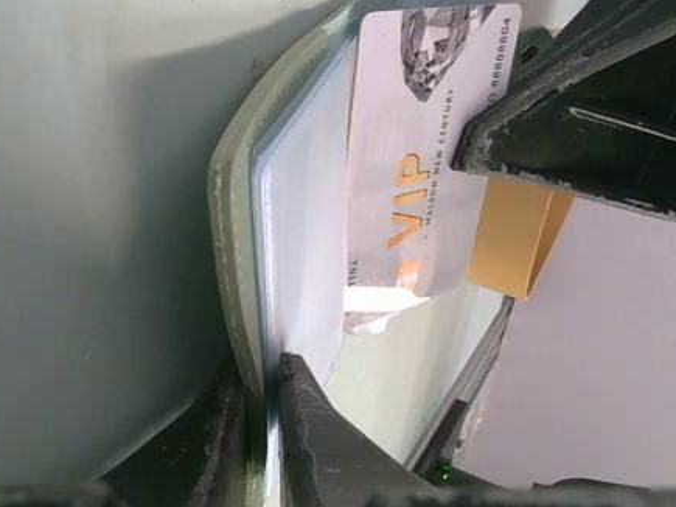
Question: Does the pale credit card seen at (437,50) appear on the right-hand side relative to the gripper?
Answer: yep

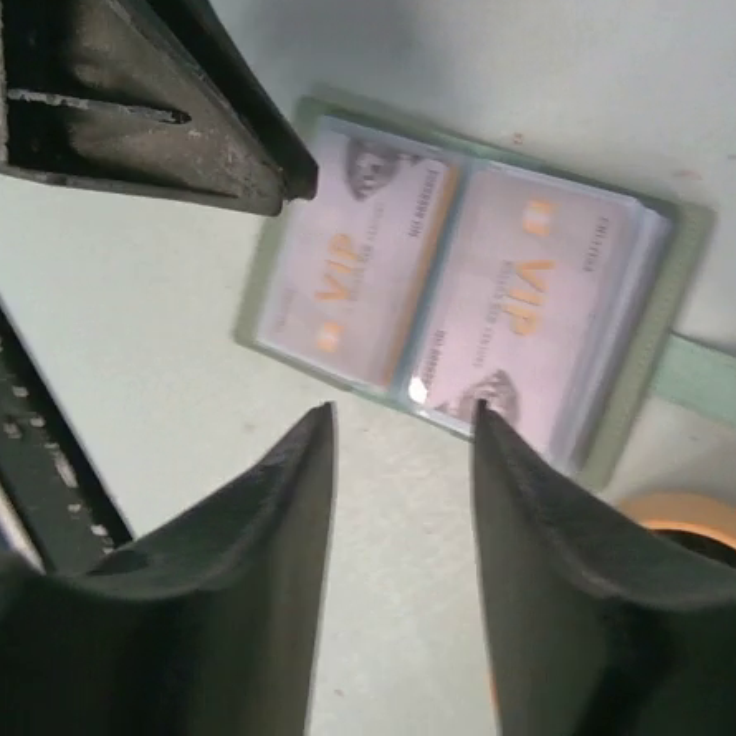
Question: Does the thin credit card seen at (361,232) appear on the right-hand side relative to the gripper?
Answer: nope

